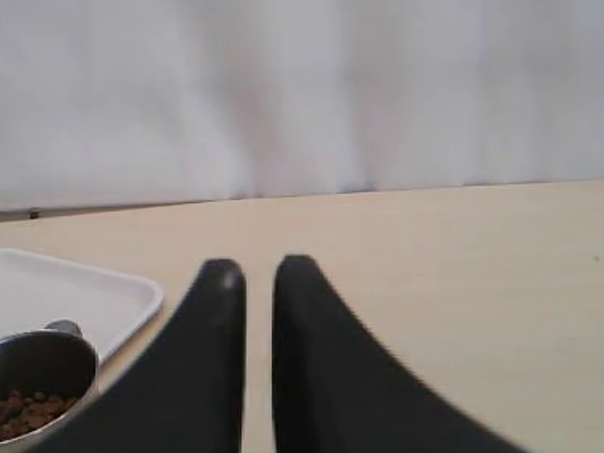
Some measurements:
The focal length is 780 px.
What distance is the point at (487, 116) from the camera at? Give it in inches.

approx. 25.9 in

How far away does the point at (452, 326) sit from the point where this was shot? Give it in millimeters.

approx. 514 mm

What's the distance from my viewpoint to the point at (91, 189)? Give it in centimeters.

approx. 64.2 cm

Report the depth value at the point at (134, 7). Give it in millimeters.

approx. 568 mm

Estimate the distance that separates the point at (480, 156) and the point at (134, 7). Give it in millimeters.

approx. 314 mm

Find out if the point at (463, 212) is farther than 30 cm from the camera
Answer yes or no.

yes

